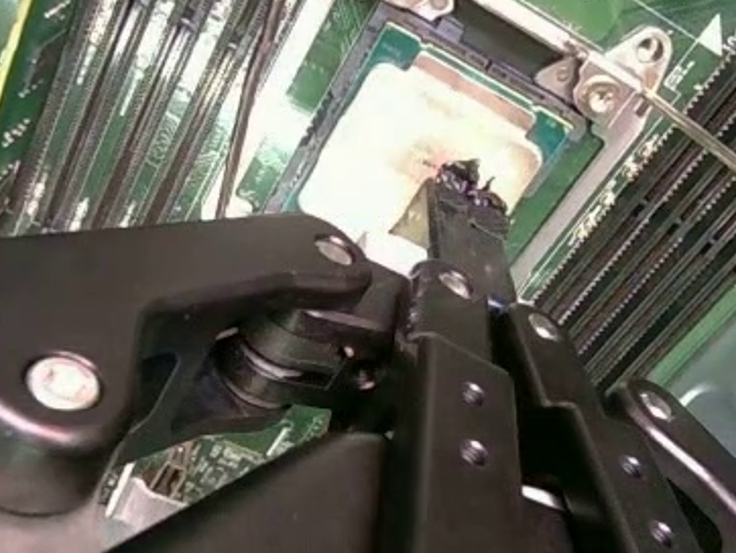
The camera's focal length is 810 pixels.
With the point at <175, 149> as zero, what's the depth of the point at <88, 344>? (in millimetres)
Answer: -102 mm
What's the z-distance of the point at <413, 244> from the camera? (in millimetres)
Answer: 150 mm
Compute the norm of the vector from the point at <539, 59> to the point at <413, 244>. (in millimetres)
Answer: 49 mm
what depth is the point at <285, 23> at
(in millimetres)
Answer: 162 mm
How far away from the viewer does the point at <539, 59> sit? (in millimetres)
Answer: 164 mm
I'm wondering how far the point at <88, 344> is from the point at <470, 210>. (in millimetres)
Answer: 97 mm
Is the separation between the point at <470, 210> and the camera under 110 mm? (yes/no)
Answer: no
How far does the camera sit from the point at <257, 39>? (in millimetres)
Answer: 164 mm
